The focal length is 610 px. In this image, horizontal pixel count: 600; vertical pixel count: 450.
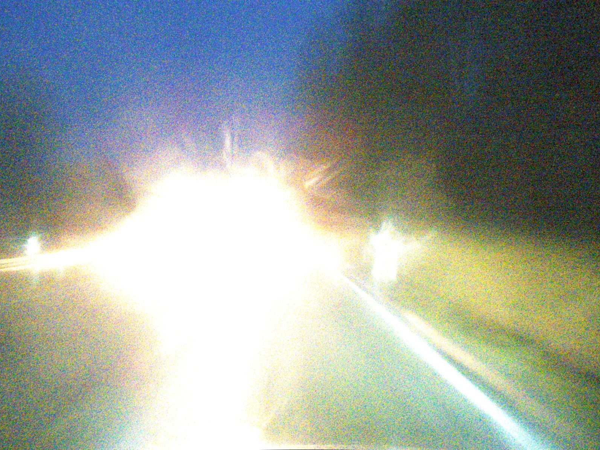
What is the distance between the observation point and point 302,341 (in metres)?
7.73

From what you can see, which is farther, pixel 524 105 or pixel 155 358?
pixel 524 105

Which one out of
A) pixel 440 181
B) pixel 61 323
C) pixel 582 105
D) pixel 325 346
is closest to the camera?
pixel 325 346

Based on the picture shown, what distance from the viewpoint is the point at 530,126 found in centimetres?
1603

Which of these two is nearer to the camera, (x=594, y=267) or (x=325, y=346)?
(x=325, y=346)

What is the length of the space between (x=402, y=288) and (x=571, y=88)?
5.84m

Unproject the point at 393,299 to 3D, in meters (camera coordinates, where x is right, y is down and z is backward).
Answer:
(1.87, 1.42, -12.15)

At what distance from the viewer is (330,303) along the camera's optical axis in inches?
461

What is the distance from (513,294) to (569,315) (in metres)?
2.27

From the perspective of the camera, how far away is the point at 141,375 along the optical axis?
629cm

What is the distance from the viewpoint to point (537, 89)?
17199 mm

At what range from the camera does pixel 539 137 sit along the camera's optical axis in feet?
52.7

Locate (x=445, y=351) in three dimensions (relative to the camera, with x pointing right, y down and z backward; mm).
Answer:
(1720, 1424, -7144)

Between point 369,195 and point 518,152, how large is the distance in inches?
1115

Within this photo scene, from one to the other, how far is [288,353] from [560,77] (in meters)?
10.3

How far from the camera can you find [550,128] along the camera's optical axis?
15.1 meters

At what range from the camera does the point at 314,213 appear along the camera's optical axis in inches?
922

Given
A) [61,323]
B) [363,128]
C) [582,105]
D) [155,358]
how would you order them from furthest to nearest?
[363,128], [582,105], [61,323], [155,358]

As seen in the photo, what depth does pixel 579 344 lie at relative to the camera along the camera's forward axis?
7234mm

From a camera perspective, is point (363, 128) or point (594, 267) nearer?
point (594, 267)

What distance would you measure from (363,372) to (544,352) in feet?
8.19

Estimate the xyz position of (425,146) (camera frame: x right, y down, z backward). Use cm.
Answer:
(566, -339, -2732)

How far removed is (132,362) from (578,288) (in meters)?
6.58
